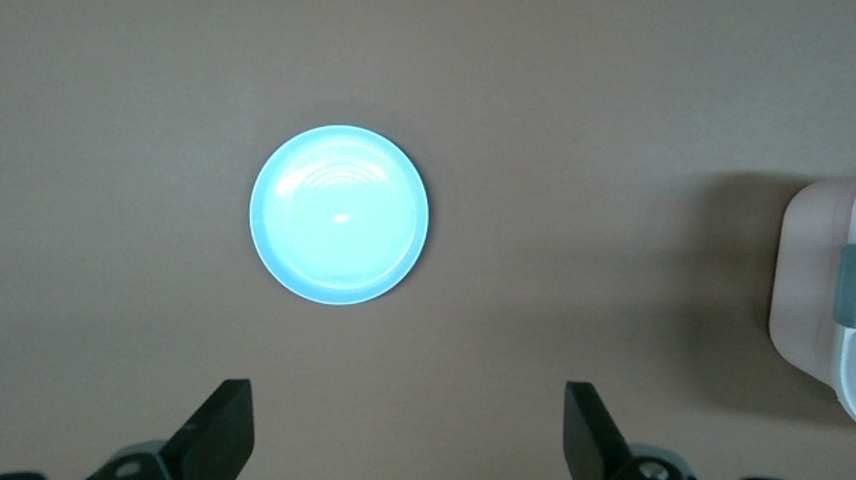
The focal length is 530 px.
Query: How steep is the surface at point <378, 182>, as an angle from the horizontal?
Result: 3 degrees
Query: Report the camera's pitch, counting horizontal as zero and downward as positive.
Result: 85 degrees
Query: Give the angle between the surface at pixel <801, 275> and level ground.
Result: 82 degrees
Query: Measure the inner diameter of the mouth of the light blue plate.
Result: 17 cm
